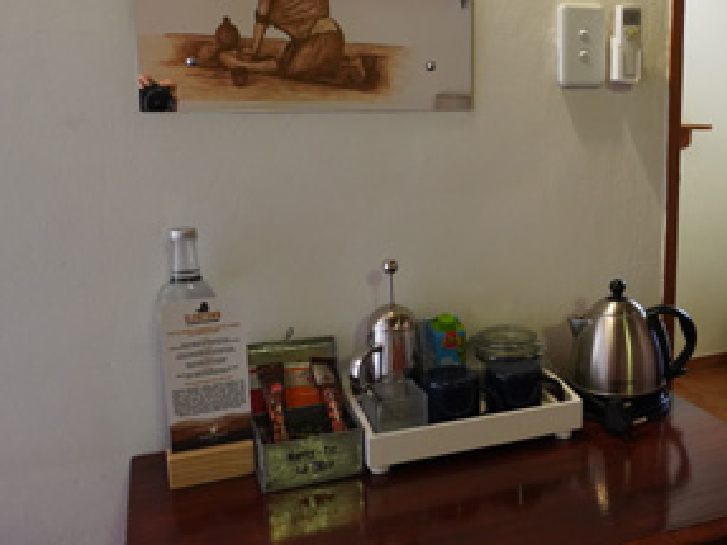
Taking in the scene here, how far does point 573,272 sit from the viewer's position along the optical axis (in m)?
1.24

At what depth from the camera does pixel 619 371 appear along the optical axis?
1.09 m

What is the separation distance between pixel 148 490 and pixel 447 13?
2.56 ft

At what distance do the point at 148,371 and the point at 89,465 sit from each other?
0.14 meters

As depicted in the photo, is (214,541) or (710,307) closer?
(214,541)

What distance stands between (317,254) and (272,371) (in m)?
0.18

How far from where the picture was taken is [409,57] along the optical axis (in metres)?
1.10

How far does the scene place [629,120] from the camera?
1204 millimetres

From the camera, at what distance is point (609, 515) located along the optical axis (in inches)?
34.5

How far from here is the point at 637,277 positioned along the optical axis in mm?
1273

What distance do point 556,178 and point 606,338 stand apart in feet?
0.93

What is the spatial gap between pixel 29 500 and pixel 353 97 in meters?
0.70

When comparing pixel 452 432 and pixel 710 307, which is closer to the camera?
pixel 452 432

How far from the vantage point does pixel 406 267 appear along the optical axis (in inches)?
46.4

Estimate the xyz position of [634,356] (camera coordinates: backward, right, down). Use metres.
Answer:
(-1.09, 0.42, 0.13)

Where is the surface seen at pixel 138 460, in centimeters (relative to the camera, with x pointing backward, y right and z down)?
(-115, -30, 26)

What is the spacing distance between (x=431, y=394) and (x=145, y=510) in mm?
377

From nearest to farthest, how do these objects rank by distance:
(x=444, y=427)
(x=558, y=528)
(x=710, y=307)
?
1. (x=558, y=528)
2. (x=444, y=427)
3. (x=710, y=307)

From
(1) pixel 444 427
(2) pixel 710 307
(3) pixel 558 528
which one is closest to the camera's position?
(3) pixel 558 528

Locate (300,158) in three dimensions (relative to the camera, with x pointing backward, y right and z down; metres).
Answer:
(-1.11, -0.08, -0.17)

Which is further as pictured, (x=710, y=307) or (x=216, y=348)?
(x=710, y=307)

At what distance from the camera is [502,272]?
121 cm

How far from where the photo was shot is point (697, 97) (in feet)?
9.71
